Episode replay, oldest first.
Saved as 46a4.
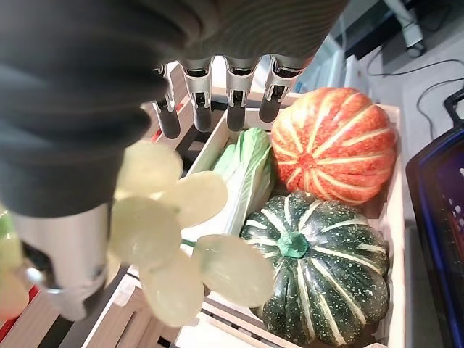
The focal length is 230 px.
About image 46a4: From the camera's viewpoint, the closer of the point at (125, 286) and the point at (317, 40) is the point at (317, 40).
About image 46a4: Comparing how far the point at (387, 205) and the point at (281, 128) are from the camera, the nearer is the point at (387, 205).
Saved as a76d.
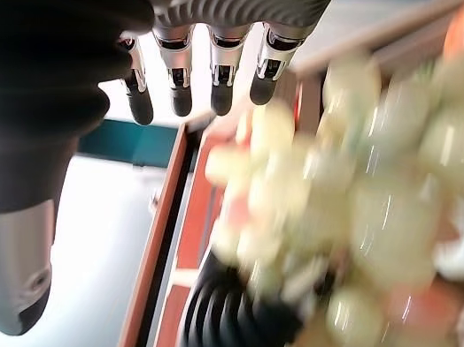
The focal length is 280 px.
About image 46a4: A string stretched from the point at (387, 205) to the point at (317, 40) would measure 15 in.
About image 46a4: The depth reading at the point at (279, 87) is 5 in.
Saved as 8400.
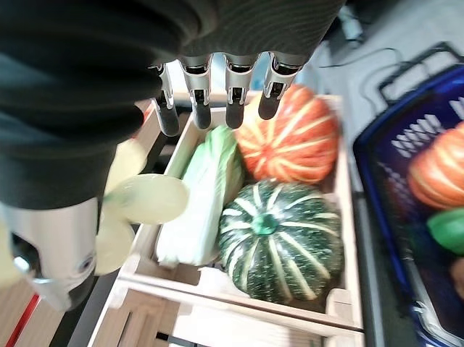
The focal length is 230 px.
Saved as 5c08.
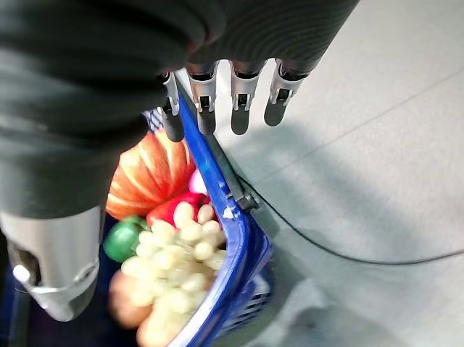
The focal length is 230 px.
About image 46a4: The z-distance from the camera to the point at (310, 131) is 16 in.
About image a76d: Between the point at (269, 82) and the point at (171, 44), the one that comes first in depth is the point at (171, 44).
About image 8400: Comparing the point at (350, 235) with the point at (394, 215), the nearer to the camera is the point at (350, 235).
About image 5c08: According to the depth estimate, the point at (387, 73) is 27 in from the camera.
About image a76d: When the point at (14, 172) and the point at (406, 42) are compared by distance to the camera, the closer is the point at (14, 172).
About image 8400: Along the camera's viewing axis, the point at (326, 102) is 17 in out.
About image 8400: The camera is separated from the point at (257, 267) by 14 in.
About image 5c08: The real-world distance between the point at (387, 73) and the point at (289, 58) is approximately 32 in.
